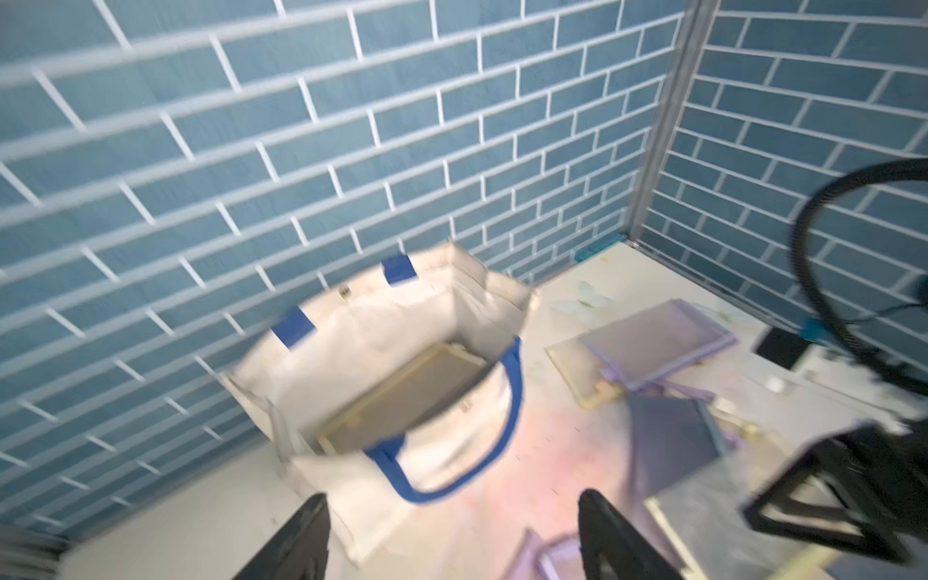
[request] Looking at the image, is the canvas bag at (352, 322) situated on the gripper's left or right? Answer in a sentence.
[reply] The lateral correction needed for the canvas bag at (352, 322) is to the left.
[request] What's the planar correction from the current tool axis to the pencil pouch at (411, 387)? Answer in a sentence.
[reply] To line the gripper up with the pencil pouch at (411, 387) in its own frame, it should move 6.6 cm left and 24.2 cm down.
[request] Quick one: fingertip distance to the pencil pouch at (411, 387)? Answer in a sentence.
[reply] The distance from the fingertips to the pencil pouch at (411, 387) is 41.8 cm.
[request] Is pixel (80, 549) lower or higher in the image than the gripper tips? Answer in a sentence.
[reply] In the image, pixel (80, 549) appears lower than the gripper tips.
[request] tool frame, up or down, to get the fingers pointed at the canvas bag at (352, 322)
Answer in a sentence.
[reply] For pointing at the canvas bag at (352, 322), the required vertical shift in the gripper frame is down.
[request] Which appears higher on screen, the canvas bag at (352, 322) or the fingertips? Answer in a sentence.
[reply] In the picture, the canvas bag at (352, 322) appears higher than the fingertips.
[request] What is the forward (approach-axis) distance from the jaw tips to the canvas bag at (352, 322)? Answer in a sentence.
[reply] In the pointing direction, the distance still to close between the jaws and the canvas bag at (352, 322) is 32.2 cm.
